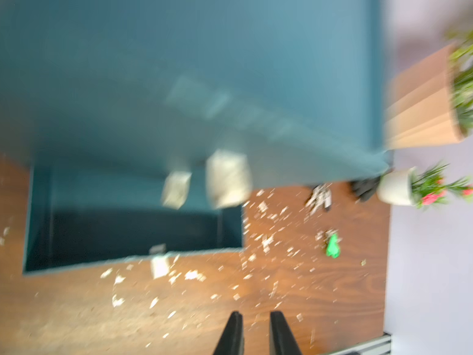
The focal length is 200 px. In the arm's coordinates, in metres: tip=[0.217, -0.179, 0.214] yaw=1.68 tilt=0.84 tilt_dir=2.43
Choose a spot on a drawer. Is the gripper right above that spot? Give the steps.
Drawer: pixel (132, 234)
Spot straight below the gripper: (151, 252)
Error right in the image ≈ -0.020 m
Error up in the image ≈ 0.022 m
Image right, in the arm's axes = (cos(yaw), sin(yaw)) = (cos(1.68), sin(1.68)) = (-0.109, 0.994)
Image up, in the arm's axes = (-sin(yaw), cos(yaw)) = (-0.994, -0.109)
Move = error right × image right + error up × image up = -0.020 × (-0.109, 0.994) + 0.022 × (-0.994, -0.109) = (-0.020, -0.022) m
New position = tip + move = (0.217, -0.179) + (-0.020, -0.022) = (0.197, -0.201) m
Distance to move = √((-0.020)² + (-0.022)²) = 0.030 m
Lined up (within 0.02 m)? 0.030 ≥ 0.02, so no
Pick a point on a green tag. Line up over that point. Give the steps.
Green tag: pixel (332, 245)
Spot straight below the gripper: (151, 252)
Error right in the image ≈ 0.383 m
Error up in the image ≈ -0.028 m, after correcting for the viewing angle (in raw pixels, the point is above the landing spot)
Image right, in the arm's axes = (cos(yaw), sin(yaw)) = (cos(1.68), sin(1.68)) = (-0.109, 0.994)
Image up, in the arm's axes = (-sin(yaw), cos(yaw)) = (-0.994, -0.109)
Move = error right × image right + error up × image up = 0.383 × (-0.109, 0.994) + (-0.028) × (-0.994, -0.109) = (-0.014, 0.384) m
New position = tip + move = (0.217, -0.179) + (-0.014, 0.384) = (0.203, 0.205) m
Distance to move = √((-0.014)² + 0.384²) = 0.384 m
Lined up to begin with (within 0.02 m)? 0.384 ≥ 0.02, so no
